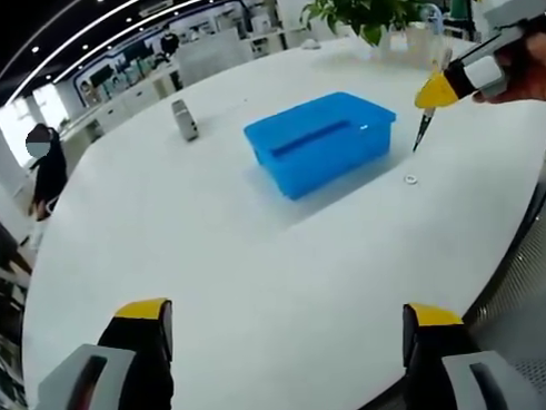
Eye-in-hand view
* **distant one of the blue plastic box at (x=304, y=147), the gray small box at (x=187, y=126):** the gray small box
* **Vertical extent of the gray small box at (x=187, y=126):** 2.6 in
